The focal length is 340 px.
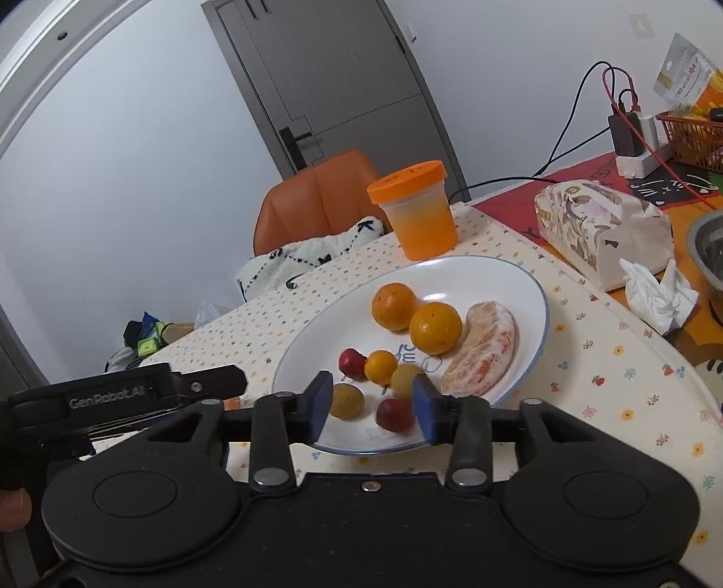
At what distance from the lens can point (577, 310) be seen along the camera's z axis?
0.22 meters

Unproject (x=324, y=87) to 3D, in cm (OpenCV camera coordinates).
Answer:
(-23.3, -105.4, 143.6)

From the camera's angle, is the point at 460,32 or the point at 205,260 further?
the point at 205,260

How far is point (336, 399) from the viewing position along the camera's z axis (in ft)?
0.72

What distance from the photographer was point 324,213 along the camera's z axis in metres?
0.99

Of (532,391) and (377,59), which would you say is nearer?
(532,391)

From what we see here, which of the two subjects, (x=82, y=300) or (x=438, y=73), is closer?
(x=438, y=73)

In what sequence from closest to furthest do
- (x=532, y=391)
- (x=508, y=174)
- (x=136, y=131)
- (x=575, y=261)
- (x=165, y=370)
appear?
1. (x=165, y=370)
2. (x=532, y=391)
3. (x=575, y=261)
4. (x=508, y=174)
5. (x=136, y=131)

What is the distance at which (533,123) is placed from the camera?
89.1 centimetres

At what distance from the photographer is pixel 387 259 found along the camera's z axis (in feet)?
1.53

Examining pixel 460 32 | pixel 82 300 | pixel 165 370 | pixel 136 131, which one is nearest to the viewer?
pixel 165 370

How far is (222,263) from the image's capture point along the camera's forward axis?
1724 mm

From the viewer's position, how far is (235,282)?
1.77 metres

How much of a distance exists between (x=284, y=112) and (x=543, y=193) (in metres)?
1.54

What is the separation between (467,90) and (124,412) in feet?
4.85

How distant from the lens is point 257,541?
0.131 feet

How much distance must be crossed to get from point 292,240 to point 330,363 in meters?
0.79

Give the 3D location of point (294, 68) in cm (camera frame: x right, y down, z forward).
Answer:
(-38.3, -115.0, 137.3)

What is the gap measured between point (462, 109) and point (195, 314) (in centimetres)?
178.3

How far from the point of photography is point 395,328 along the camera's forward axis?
28.3 cm

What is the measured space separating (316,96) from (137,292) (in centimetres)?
151.9

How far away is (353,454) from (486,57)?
4.052 feet

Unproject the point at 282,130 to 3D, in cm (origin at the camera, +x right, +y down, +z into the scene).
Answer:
(-43.9, -83.8, 149.5)
